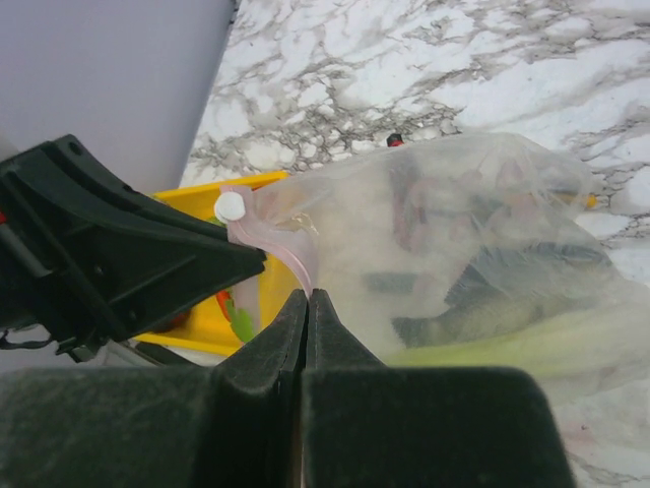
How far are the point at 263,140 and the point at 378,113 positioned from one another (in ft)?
0.686

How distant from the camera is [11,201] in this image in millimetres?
168

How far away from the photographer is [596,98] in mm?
403

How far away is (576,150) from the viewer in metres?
0.402

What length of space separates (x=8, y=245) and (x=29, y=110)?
0.567 metres

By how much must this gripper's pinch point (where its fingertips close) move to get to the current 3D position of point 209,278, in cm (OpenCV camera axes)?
(-5.8, -0.2, 6.6)

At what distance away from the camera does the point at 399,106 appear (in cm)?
53.2

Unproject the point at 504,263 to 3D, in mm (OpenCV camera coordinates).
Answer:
(169, 17, 380)

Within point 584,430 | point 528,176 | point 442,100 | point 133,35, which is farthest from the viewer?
point 133,35

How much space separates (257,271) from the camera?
220 millimetres

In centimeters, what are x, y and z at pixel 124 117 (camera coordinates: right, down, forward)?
(-36.4, -23.1, 70.8)

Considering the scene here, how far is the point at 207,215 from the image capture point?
0.683m

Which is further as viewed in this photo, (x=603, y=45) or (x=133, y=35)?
(x=133, y=35)

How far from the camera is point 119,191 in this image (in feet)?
0.670

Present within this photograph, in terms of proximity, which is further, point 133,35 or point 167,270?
point 133,35

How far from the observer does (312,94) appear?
2.052ft

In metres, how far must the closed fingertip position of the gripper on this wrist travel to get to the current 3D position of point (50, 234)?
0.126

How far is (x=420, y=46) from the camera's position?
53.7 centimetres

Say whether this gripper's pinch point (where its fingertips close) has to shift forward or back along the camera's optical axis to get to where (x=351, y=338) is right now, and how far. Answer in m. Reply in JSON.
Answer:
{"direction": "back", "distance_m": 0.053}

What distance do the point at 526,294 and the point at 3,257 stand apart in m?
0.377

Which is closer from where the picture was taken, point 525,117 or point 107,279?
point 107,279

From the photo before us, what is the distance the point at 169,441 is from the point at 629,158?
46.8cm

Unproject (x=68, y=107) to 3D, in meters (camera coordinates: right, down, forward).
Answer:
(-0.418, -0.224, 0.636)

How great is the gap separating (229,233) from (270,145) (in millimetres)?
464

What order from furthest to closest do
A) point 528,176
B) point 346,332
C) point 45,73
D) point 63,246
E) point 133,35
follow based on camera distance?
point 133,35
point 45,73
point 528,176
point 63,246
point 346,332

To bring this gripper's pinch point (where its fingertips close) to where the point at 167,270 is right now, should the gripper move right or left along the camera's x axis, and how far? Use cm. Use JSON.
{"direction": "left", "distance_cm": 7.7}

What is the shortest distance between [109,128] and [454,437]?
79.8 cm
